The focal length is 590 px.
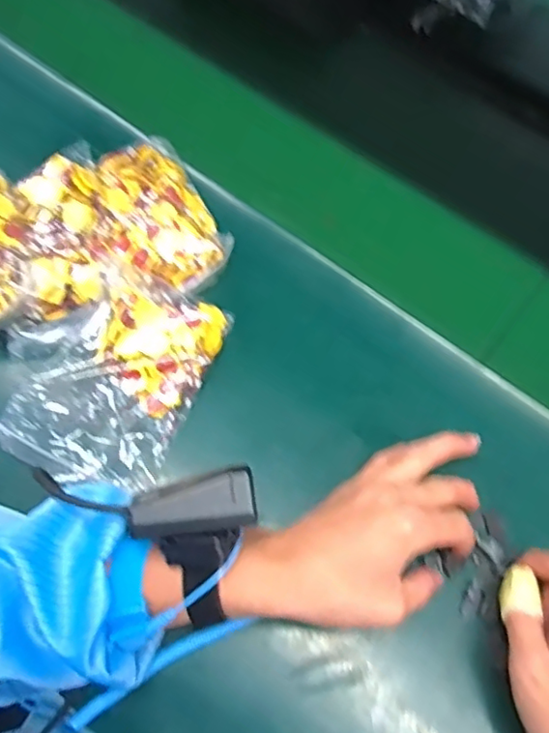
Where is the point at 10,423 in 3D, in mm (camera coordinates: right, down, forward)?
(-184, 40, 416)

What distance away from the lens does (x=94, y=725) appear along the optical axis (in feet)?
1.159

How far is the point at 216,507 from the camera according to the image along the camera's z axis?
1.063ft

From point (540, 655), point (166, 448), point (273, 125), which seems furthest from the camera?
point (273, 125)

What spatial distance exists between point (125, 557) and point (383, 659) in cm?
17.6

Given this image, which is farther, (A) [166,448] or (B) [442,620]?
(A) [166,448]

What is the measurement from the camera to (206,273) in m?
0.480

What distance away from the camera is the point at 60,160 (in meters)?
0.485

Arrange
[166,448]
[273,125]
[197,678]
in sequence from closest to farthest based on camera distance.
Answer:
1. [197,678]
2. [166,448]
3. [273,125]

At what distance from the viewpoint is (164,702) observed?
0.356 meters

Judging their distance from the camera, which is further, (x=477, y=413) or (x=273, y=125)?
(x=273, y=125)

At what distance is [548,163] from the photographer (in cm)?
70.1

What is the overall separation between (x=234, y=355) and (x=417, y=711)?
27.1 centimetres

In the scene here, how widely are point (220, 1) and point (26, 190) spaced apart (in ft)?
1.319

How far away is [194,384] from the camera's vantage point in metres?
0.441

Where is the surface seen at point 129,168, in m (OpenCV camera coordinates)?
(-0.122, -0.166, 0.500)

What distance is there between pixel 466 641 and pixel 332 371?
0.206 metres

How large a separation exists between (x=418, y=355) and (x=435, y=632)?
197 mm

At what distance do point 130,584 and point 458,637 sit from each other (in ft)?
0.689

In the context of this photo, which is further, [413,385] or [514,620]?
[413,385]

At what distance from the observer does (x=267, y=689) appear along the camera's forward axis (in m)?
0.358

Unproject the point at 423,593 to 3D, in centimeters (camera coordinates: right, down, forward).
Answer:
(9.1, 13.7, 35.6)

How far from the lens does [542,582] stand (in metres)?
0.370
